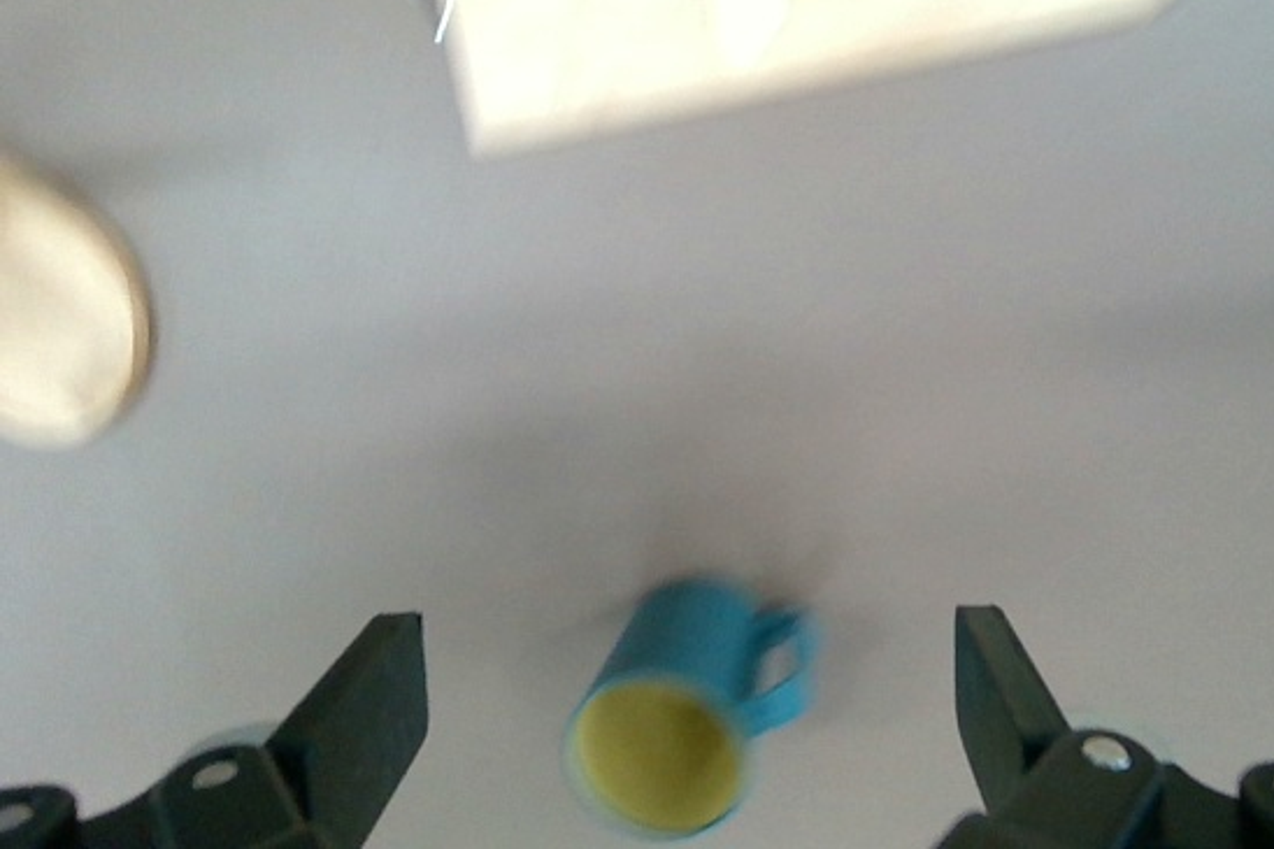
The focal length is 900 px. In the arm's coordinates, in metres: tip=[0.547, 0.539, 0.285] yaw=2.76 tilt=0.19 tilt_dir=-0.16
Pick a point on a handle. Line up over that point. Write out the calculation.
Handle: pixel (782, 703)
Where the gripper would land: (829, 323)
Error right in the image ≈ -0.014 m
Error up in the image ≈ -0.151 m
Image right, in the arm's axes = (cos(yaw), sin(yaw)) = (cos(2.76), sin(2.76)) = (-0.928, 0.372)
Image up, in the arm's axes = (-sin(yaw), cos(yaw)) = (-0.372, -0.928)
Move = error right × image right + error up × image up = -0.014 × (-0.928, 0.372) + (-0.151) × (-0.372, -0.928) = (0.069, 0.135) m
Goal = tip + move = (0.547, 0.539) + (0.069, 0.135) = (0.616, 0.674) m
Distance to move = √(0.069² + 0.135²) = 0.152 m
Lined up before the move (within 0.02 m)? 0.152 ≥ 0.02, so no
